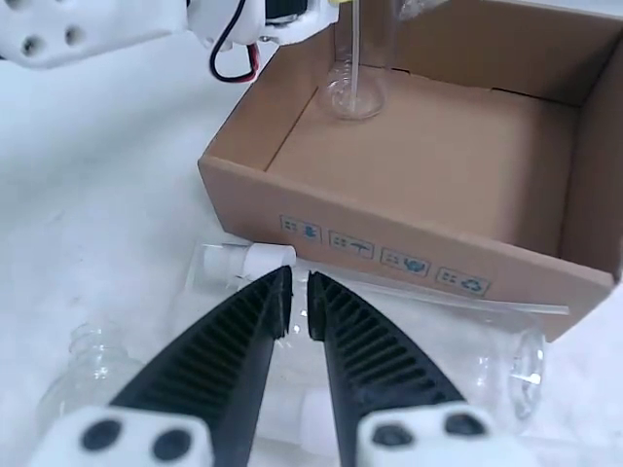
Please tell me the depth of the spot at (165, 335) as seen from the camera. -> 19.5 cm
From where the camera sits, does the spot at (442, 89) lie nearer than the spot at (481, 325)? True or false? -> false
Estimate how far from the lens the spot at (319, 95) is. -> 29.6 cm
Can you tell how far the spot at (153, 147) is from the camera? -> 26.4 cm
Estimate depth: the spot at (488, 150). -> 26.6 cm
What's the range from the camera to the spot at (510, 111)? -> 28.4 cm
Next, the distance between the spot at (488, 150) and the spot at (153, 147). -> 20.2 cm
